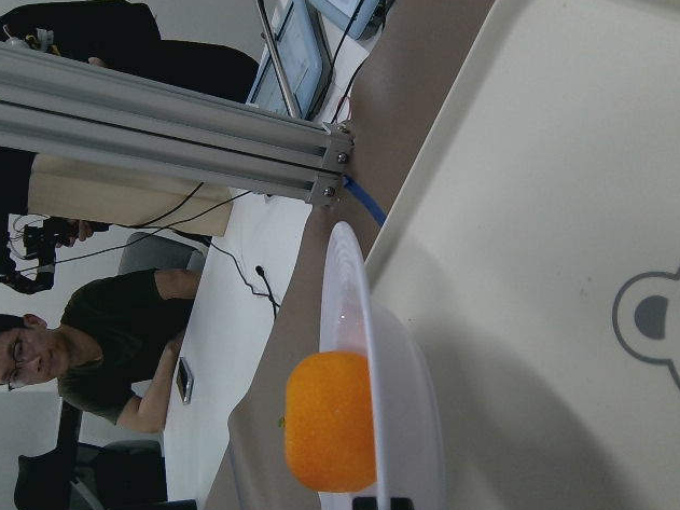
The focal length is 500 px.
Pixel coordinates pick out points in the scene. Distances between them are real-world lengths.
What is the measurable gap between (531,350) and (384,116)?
0.222 m

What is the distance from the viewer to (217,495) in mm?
652

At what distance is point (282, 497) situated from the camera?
1.561 ft

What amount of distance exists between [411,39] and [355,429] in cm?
28.0

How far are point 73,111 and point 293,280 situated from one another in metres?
0.256

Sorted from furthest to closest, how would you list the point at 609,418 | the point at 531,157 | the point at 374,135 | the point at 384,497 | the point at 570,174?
the point at 374,135
the point at 531,157
the point at 570,174
the point at 609,418
the point at 384,497

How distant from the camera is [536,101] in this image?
0.843ft

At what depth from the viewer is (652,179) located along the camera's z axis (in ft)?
0.654

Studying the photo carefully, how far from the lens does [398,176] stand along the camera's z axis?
362 millimetres

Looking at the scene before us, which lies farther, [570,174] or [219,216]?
[219,216]

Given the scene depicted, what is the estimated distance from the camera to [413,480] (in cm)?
17.4

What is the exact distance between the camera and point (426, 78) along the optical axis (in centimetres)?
34.7

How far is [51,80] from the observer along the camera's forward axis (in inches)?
12.36

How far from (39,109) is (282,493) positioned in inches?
15.18

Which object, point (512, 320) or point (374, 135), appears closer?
point (512, 320)

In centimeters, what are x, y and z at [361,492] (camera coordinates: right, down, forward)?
(1.1, 12.3, 25.7)

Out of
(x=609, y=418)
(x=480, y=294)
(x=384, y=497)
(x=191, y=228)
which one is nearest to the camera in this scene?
(x=384, y=497)

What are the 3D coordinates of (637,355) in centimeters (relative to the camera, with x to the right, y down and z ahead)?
(11.8, 4.0, 19.6)

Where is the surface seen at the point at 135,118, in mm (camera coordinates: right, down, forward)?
(-142, -95, 344)

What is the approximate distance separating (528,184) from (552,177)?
0.048 feet

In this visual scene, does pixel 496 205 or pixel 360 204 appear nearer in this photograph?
pixel 496 205

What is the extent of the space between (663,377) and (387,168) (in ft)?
0.773

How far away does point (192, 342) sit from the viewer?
1390mm
